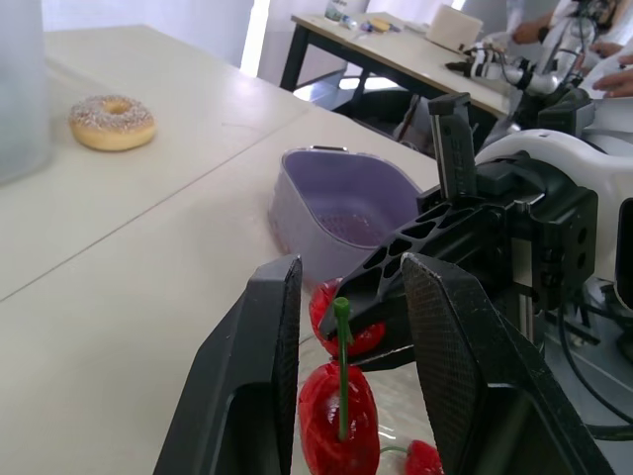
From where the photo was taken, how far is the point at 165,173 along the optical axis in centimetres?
41.9

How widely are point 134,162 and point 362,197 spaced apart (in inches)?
10.00

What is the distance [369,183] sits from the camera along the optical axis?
44.3 centimetres

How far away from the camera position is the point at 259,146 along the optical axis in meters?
0.52

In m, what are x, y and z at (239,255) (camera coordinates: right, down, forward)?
(-0.071, 0.017, 0.357)

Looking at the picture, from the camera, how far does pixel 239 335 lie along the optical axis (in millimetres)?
63

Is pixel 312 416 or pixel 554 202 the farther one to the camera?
pixel 554 202

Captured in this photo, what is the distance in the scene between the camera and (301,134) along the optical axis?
1.969 ft

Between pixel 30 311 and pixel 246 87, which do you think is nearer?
pixel 30 311

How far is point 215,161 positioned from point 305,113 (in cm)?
26.4

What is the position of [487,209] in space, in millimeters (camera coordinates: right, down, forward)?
(56, -9, 127)

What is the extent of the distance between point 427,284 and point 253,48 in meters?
1.37

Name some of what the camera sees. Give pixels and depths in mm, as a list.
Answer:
- colander (337, 198): 448 mm

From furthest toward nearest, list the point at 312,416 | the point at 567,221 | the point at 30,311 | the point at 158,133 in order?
the point at 158,133, the point at 30,311, the point at 567,221, the point at 312,416

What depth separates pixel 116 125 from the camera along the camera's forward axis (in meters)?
0.41

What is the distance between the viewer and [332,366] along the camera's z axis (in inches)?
3.87

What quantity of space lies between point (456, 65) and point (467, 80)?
67 millimetres

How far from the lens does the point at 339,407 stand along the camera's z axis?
93mm
